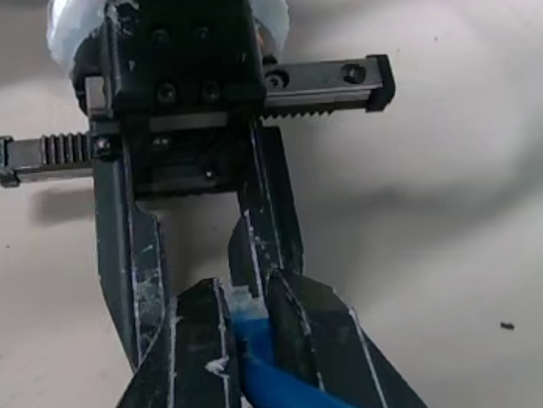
I want to know how far the point at [501, 3] is from the camera.
I'd say 25.1 cm.

Say the depth of the point at [483, 388].
I'd estimate 15.9 cm.

From where this photo was taken, how far away is the point at [5, 346]?
I'd say 15.0 cm.

Please tell me the depth of the point at [199, 239] as seen from the camera.
Estimated at 17.6 cm.

how far is it the point at [147, 193] to the point at [5, 346]
~5.6 cm

Give the depth of the point at [171, 181] relative to the camera.
Roughly 16.6 cm from the viewpoint.

